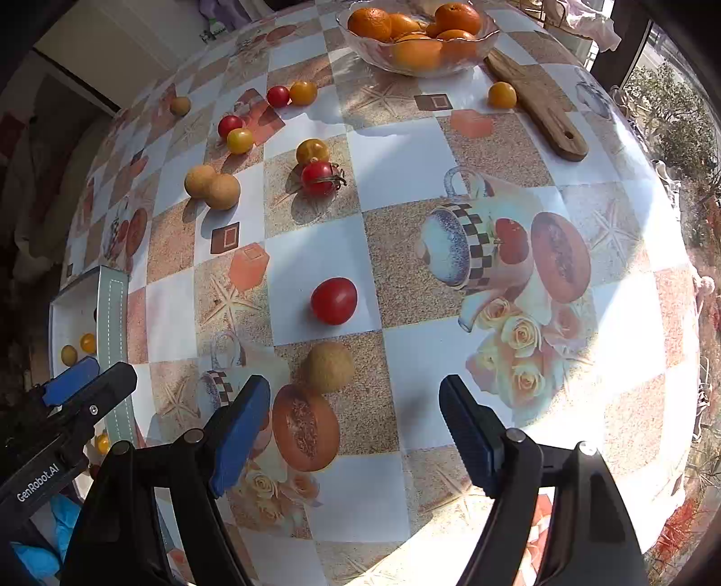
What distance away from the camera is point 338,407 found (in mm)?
141

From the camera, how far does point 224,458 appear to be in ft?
0.218

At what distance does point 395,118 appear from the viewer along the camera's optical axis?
6.09 inches

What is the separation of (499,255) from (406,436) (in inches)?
4.20

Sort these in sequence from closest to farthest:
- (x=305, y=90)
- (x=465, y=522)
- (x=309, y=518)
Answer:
(x=465, y=522) < (x=309, y=518) < (x=305, y=90)

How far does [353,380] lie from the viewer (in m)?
0.141

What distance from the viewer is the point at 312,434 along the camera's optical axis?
14.2cm

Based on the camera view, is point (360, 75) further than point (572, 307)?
Yes

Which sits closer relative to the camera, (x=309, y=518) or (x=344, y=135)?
(x=309, y=518)

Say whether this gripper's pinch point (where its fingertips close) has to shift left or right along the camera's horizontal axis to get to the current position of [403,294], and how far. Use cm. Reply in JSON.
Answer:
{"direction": "right", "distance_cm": 2.4}

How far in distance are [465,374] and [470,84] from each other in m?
0.208

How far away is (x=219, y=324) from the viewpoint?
0.164m

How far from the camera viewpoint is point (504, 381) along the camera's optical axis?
123 mm

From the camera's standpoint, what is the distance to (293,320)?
0.153 metres

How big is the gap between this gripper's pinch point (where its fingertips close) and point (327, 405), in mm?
25

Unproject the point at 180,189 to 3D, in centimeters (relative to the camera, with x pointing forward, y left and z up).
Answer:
(19.4, 15.3, 10.4)

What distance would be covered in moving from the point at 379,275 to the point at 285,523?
169mm

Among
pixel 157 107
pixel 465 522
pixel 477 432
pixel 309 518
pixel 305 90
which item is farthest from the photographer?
pixel 157 107

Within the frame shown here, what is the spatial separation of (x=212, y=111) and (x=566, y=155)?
31.3 cm

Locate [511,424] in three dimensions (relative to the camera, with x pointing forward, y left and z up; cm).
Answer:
(11.8, -8.2, -6.1)

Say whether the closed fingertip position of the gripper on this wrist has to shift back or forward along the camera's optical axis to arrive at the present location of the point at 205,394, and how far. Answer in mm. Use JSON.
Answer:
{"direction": "forward", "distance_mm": 33}

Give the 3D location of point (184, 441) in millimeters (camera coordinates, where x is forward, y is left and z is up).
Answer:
(66, 52, -41)

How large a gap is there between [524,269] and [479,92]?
141 mm

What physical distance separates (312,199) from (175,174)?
0.160m

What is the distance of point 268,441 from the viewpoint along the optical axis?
0.147 meters

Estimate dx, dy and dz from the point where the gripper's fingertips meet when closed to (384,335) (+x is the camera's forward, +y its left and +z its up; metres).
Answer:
(0.011, -0.014, 0.023)

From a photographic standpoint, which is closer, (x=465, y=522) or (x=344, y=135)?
(x=465, y=522)
